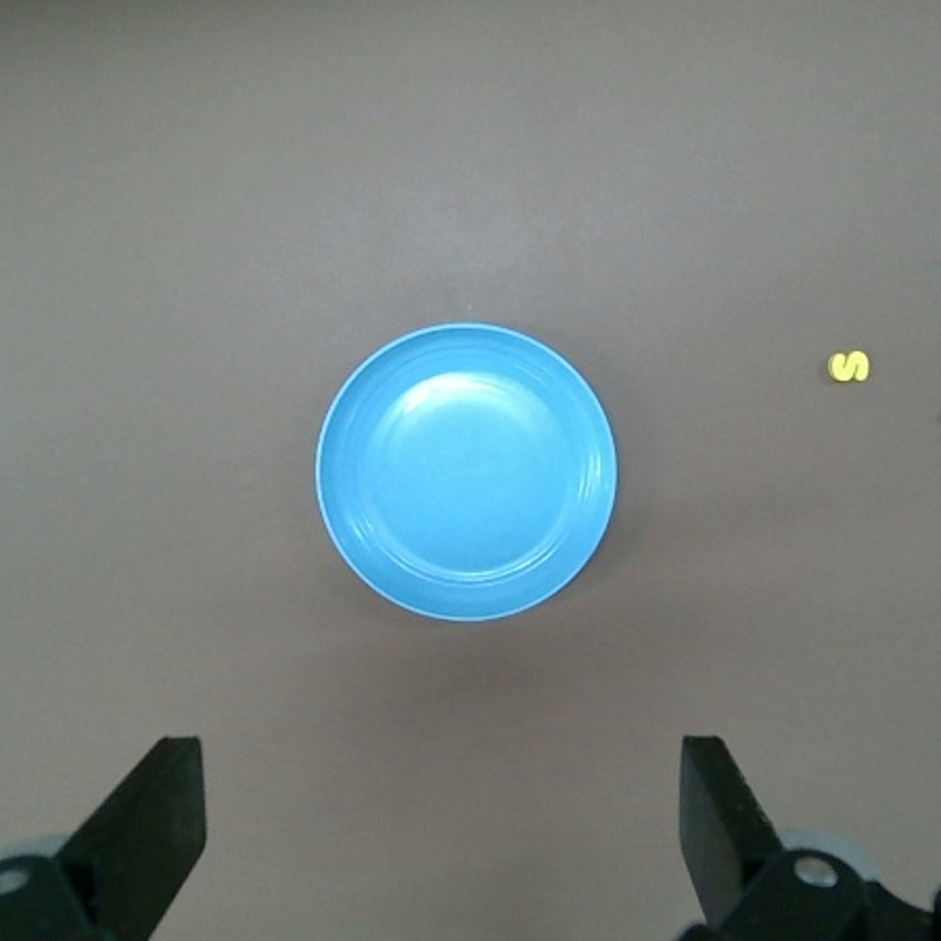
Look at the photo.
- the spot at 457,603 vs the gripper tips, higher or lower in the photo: higher
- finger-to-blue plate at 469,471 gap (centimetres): 39
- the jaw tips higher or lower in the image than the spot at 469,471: lower
